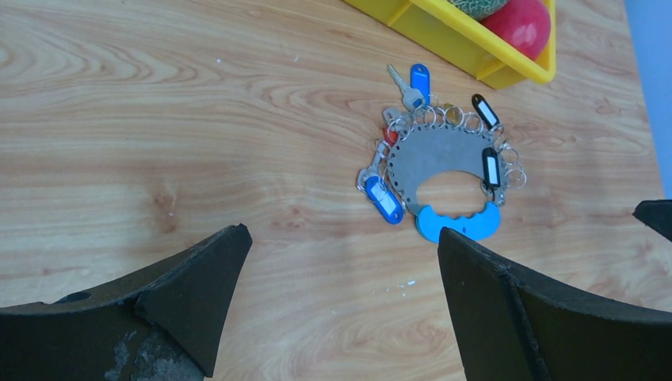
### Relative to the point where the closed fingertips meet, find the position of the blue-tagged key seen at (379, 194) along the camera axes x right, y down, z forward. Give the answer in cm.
(3.4, -1.7, 15.0)

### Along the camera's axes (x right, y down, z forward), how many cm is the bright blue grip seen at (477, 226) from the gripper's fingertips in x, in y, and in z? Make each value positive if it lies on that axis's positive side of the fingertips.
(14.1, 1.7, 20.4)

